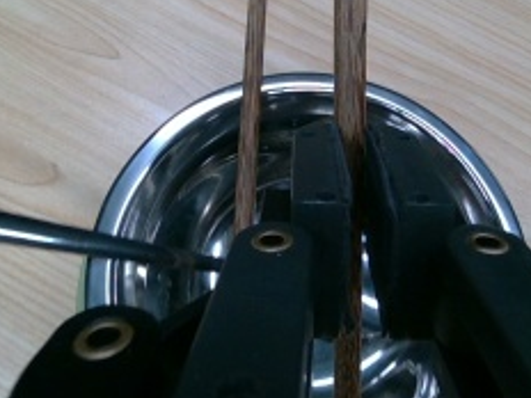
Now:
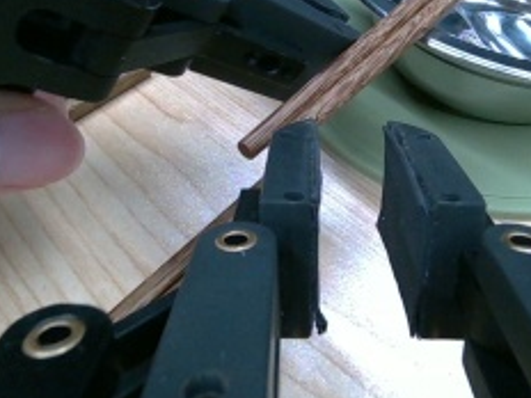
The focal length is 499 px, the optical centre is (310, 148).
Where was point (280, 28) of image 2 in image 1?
moved
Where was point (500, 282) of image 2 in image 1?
on the gripper
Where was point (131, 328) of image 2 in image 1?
on the gripper
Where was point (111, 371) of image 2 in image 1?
on the gripper
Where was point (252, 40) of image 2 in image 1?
moved
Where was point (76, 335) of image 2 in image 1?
on the gripper
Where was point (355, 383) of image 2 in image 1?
out of view
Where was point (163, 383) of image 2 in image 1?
on the gripper
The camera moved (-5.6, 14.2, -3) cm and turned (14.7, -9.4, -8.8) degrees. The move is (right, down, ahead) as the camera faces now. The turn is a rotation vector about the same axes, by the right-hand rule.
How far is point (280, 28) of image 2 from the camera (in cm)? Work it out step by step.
In image 1: it moved, so can't triangulate
Depth by eye: about 11.5 cm
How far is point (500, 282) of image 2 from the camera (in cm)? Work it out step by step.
In image 1: it moves with the camera, so can't triangulate
Depth by eye: about 5.9 cm
